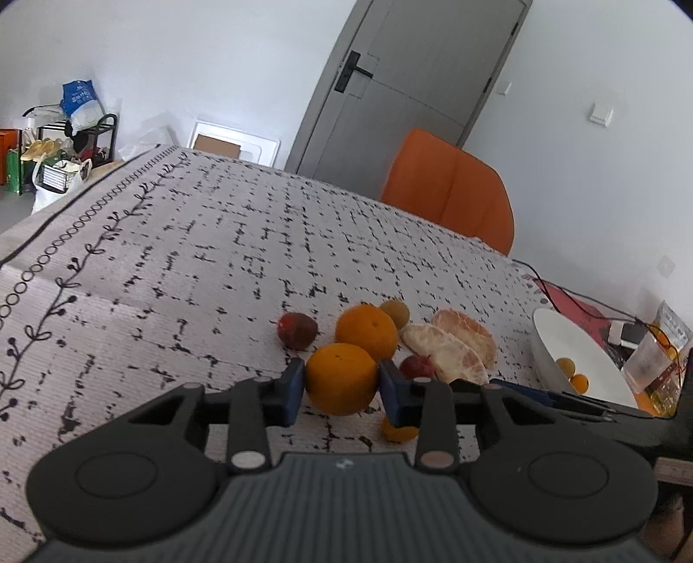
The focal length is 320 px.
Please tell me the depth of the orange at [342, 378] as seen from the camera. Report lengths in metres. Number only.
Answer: 0.132
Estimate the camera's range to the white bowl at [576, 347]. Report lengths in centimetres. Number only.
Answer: 35.0
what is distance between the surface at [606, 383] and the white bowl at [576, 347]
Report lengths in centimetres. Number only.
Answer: 7.0
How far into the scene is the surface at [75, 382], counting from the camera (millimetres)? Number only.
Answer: 111
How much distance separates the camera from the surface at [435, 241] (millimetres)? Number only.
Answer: 466
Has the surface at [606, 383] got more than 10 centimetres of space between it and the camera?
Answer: yes
